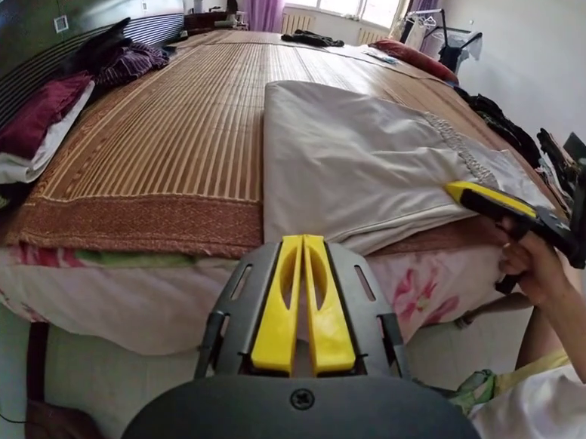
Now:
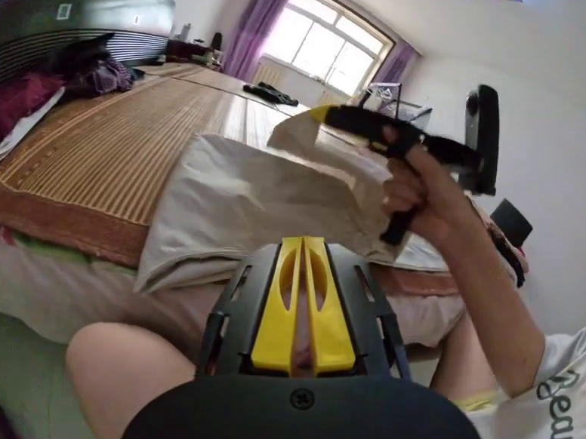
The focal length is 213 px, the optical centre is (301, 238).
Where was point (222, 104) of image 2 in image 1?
[272, 55]
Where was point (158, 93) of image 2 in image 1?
[200, 59]
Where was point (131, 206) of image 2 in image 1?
[228, 181]
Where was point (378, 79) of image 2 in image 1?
[415, 7]
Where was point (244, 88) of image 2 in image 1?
[283, 38]
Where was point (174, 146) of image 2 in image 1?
[245, 104]
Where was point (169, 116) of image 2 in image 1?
[224, 77]
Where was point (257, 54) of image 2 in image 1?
[279, 6]
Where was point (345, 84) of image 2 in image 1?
[380, 16]
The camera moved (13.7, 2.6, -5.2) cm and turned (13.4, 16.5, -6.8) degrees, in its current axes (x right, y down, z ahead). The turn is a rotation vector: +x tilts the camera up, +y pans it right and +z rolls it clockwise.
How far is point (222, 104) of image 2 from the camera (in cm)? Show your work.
Same point in image 1: (272, 55)
Lens distortion: too large to triangulate
Estimated depth ≈ 105.5 cm
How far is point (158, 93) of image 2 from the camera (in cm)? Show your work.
Same point in image 1: (200, 59)
Lens distortion: too large to triangulate
Estimated depth ≈ 81.5 cm
